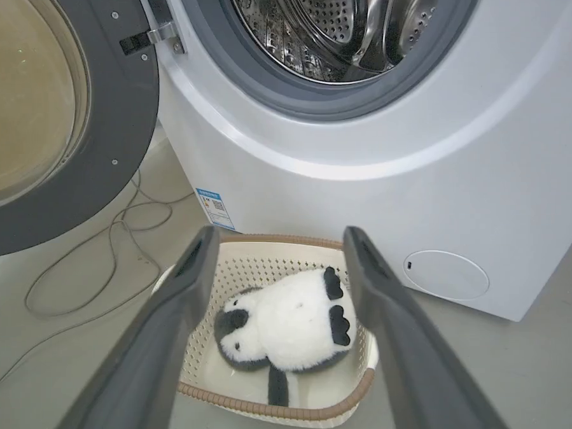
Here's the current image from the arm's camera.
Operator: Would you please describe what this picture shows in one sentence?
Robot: A black-and-white plush toy lies in a cream basket on the floor in front of an open white front-loading washing machine, with two gripper fingers in the foreground.
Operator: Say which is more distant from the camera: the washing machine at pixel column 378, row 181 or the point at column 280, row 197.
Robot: The point at column 280, row 197.
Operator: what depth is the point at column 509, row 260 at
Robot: 0.390 m.
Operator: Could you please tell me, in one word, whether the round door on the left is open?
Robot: Yes
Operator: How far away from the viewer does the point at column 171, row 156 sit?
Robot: 1.108 m.
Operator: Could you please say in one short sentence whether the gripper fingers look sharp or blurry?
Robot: The gripper fingers look blurry.
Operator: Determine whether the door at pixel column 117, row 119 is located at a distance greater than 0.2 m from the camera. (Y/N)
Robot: Y.
